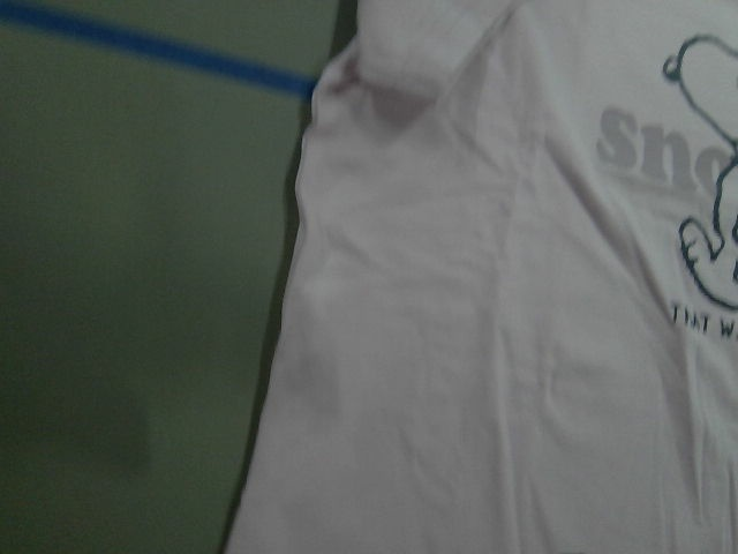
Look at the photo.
**Question:** I wonder if the spot at pixel column 533, row 291 is further away from the camera than the spot at pixel column 174, row 446. Write 1 for yes and 0 for no.
**Answer:** 1

**Question:** How far away from the viewer does the spot at pixel column 596, row 308 sit? Round it. Spell it out.
**Answer:** twenty-seven centimetres

**Question:** Compute the depth of the spot at pixel column 208, row 193 in camera coordinates. Round it. Spell it out.
**Answer:** twenty-two centimetres

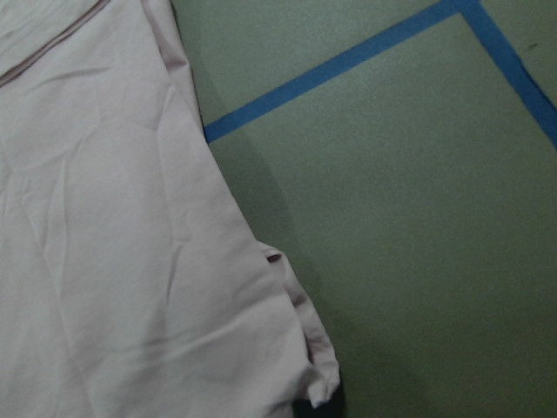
**Question:** I wonder if the spot at pixel column 449, row 83 is further away from the camera than the spot at pixel column 1, row 162. Write 1 for yes and 0 for no.
**Answer:** 0

**Question:** How far away from the viewer does the spot at pixel column 470, row 374 sit? Round it. Spell it out.
**Answer:** fifteen centimetres

**Question:** Compute the depth of the spot at pixel column 258, row 197 in camera coordinates. Round it. Spell it out.
**Answer:** nineteen centimetres

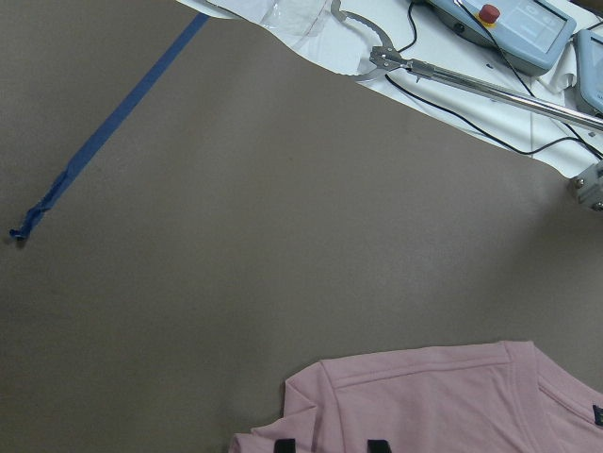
**Question:** I wonder if the spot at pixel column 23, row 129 is further away from the camera than the spot at pixel column 57, row 28. Write 1 for yes and 0 for no.
**Answer:** 0

**Question:** How far away from the viewer does the spot at pixel column 194, row 365 sit? Round it. Spell it out.
**Answer:** twenty-three centimetres

**Question:** Compute the depth of the spot at pixel column 297, row 271 in camera coordinates. Round it. Spell it out.
**Answer:** twenty-eight centimetres

